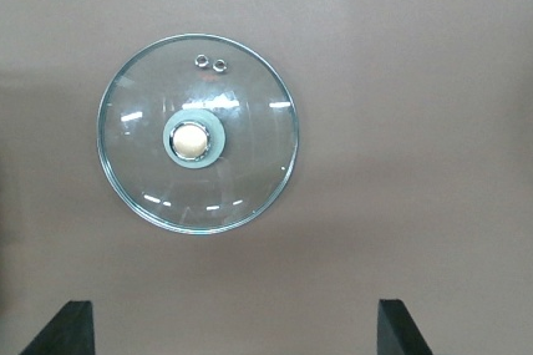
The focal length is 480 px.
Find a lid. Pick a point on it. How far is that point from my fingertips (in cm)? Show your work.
Where the fingertips would meet: pixel (237, 310), depth ≈ 16.4 cm
Lid: pixel (198, 116), depth ≈ 55.5 cm
Forward = object depth - fingertip depth = 55.5 - 16.4 = 39.1 cm
Right of the fingertips ≈ -6.9 cm
Down from the fingertips ≈ -7.5 cm
Total distance = √(forward² + right² + down²) = √(39.1² + (-6.9)² + (-7.5)²) = 40.4 cm
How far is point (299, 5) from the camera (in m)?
0.562
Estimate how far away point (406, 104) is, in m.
0.575
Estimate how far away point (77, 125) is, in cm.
57.7
